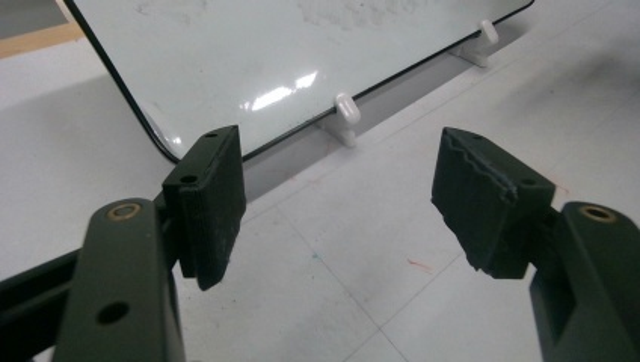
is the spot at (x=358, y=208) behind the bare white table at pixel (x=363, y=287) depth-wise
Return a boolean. True
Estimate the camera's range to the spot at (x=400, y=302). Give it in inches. Around 6.4 inches
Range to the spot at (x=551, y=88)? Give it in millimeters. Around 282 millimeters
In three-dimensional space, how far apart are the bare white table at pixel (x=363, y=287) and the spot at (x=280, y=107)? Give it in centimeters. Around 11.4 centimeters
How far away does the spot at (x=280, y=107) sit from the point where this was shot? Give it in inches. Around 7.8 inches
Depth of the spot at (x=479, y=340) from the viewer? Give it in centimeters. Around 15.3 centimeters
